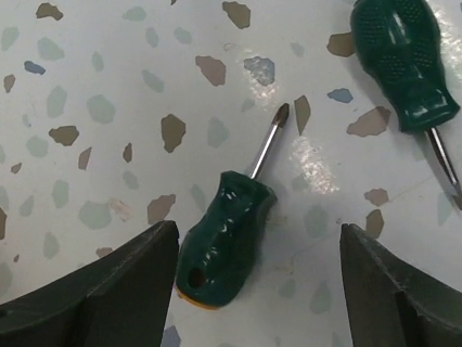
What distance is the stubby green screwdriver near [219, 245] from the robot's fingertips? Use mm.
38

